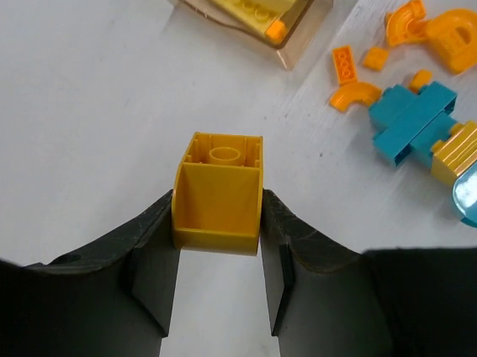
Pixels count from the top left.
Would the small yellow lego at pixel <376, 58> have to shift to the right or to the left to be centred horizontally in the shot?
left
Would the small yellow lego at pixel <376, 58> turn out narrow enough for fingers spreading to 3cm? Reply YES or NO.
YES
